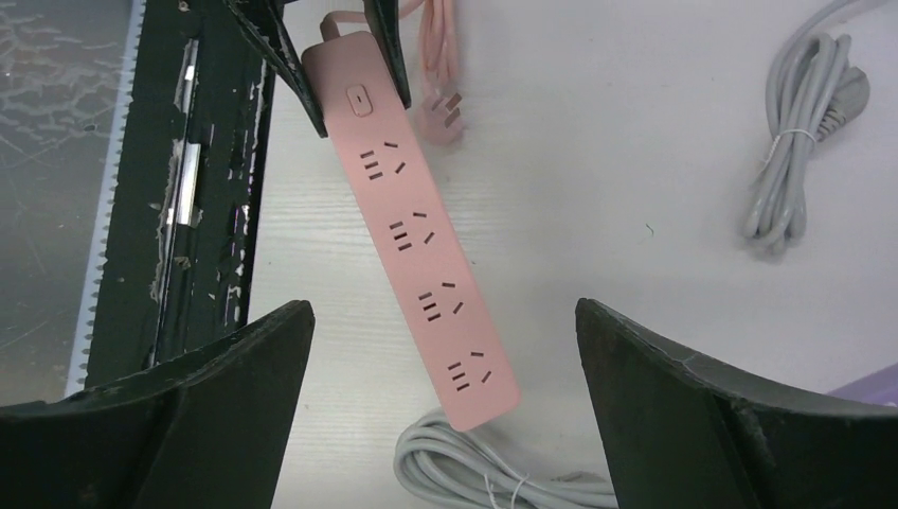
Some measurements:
After img = np.fliplr(img), which side of the pink power strip at column 365, row 121 is the purple power strip at column 874, row 389 on, left or right? left
If the picture were mirrored vertically, on which side of the purple power strip at column 874, row 389 would the pink power strip at column 365, row 121 show up, left or right? left
